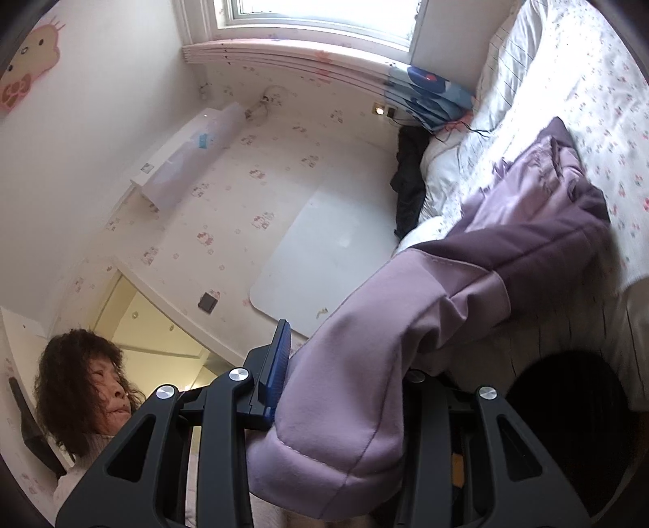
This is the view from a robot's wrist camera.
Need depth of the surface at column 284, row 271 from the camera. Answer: 140 cm
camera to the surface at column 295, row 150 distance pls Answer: 171 cm
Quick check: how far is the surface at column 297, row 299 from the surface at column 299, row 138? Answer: 122 cm
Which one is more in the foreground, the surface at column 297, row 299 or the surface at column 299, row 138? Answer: The surface at column 297, row 299
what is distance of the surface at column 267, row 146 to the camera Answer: 174 cm
